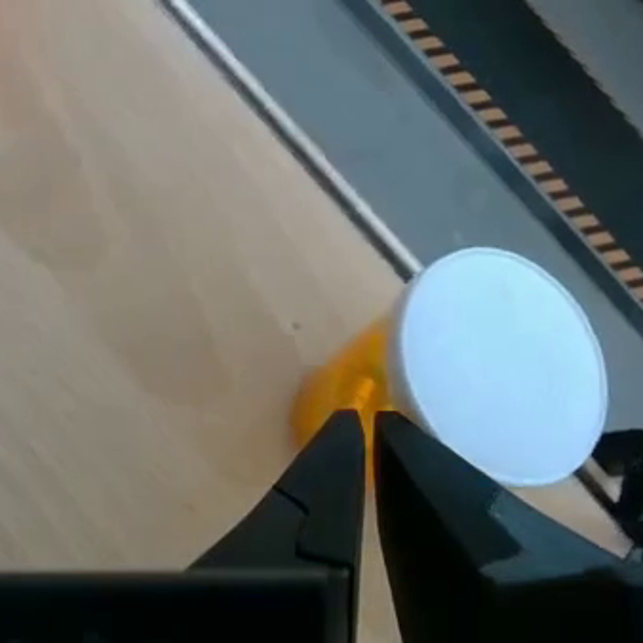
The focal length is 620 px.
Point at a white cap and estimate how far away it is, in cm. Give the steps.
Position in the image: (497, 360)
Opposite edges: (407, 290), (598, 436)
Size in pixels = √((598 - 407)² + (436 - 290)²) = 240 px
Physical size ≈ 4.4 cm
Depth = focal length · physical size / size in pixels = 620 · 4.4 / 240 = 11.4 cm
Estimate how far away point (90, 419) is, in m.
0.146
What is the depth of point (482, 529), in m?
0.066
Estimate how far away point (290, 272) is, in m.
0.176
